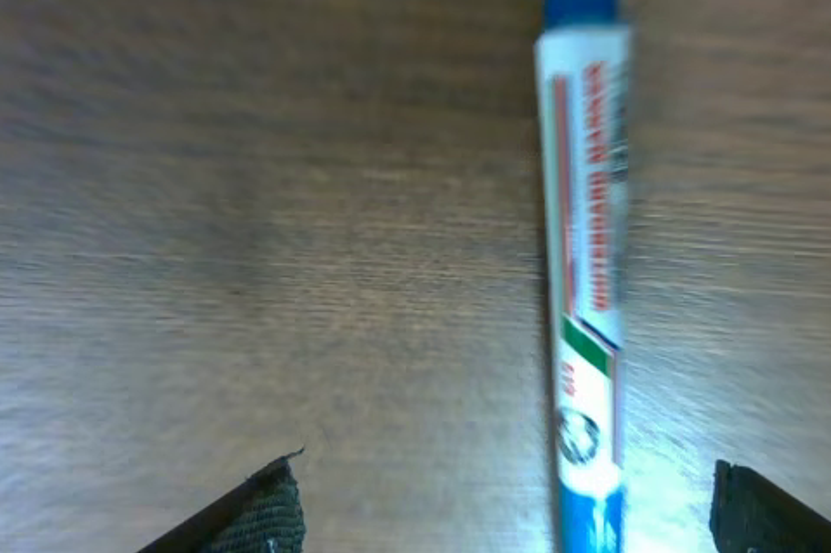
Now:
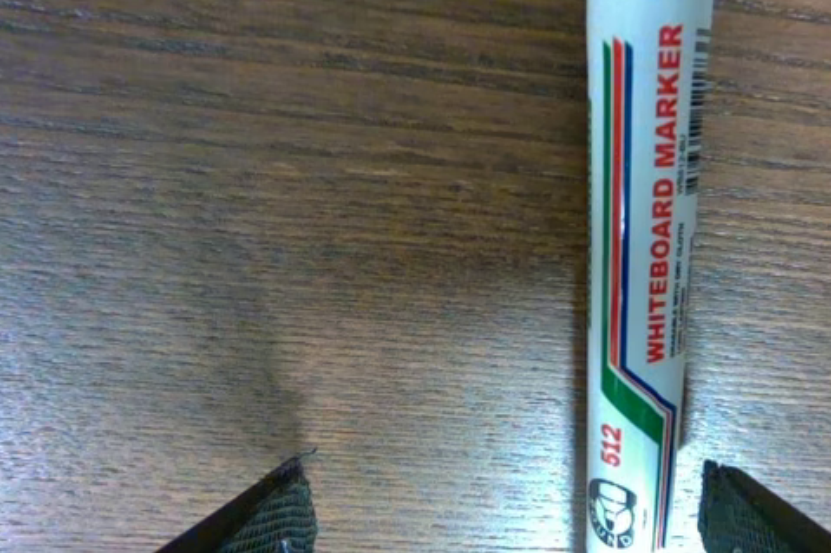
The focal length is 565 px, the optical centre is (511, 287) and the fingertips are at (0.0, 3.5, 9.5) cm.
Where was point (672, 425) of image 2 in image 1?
[620, 364]
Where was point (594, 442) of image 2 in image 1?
[559, 380]
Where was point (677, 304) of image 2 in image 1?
[613, 266]
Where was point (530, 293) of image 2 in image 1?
[506, 266]
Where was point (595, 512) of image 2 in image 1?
[562, 436]
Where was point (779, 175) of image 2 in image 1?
[694, 171]
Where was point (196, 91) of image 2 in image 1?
[245, 120]
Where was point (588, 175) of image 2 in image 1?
[544, 173]
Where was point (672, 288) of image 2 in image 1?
[608, 253]
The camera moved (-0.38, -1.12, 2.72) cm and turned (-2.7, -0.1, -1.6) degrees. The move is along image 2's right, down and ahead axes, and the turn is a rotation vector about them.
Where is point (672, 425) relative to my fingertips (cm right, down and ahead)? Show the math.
Same point in image 1: (620, 364)
Lens distortion: small
Without the rotation = (620, 364) rotated by (2.7, 0.1, 1.6) degrees = (619, 340)
Parallax in y = 340 − 425 = -85 px
Pixels from centre = 340 − 287 = 53 px
Depth = (focal length × move down − pixels from centre × move ahead) ÷ parallax = (565 × (-1.12) − 53 × 2.72) ÷ (-85) = (-632.8 − 144.16) ÷ (-85) = -776.96 ÷ (-85) = 9.1 cm
Right of the camera = (x − centre x) × depth ÷ focal length = (672 − 511) × 9.1 ÷ 565 = 2.6 cm
Down from the camera = (y − centre y) × depth ÷ focal length = (425 − 287) × 9.1 ÷ 565 = 2.2 cm
Offset = (right, down, depth) − fingertips = (2.6, 2.2, 9.1) − (0.0, 3.5, 9.5) = (2.6, -1.3, -0.4) cm
Is that point where the fingertips would close? maybe
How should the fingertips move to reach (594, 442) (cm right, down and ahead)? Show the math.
Same point in image 1: (559, 380)
Lens distortion: small
Without the rotation = (559, 380) rotated by (2.7, 0.1, 1.6) degrees = (557, 354)
Parallax in y = 354 − 442 = -88 px
Pixels from centre = 354 − 287 = 67 px
Depth = (focal length × move down − pixels from centre × move ahead) ÷ parallax = (565 × (-1.12) − 67 × 2.72) ÷ (-88) = (-632.8 − 182.24) ÷ (-88) = -815.04 ÷ (-88) = 9.3 cm
Right of the camera = (x − centre x) × depth ÷ focal length = (594 − 511) × 9.3 ÷ 565 = 1.4 cm
Down from the camera = (y − centre y) × depth ÷ focal length = (442 − 287) × 9.3 ÷ 565 = 2.6 cm
Offset = (right, down, depth) − fingertips = (1.4, 2.6, 9.3) − (0.0, 3.5, 9.5) = (1.4, -0.9, -0.2) cm
Is that point where the fingertips would close? yes
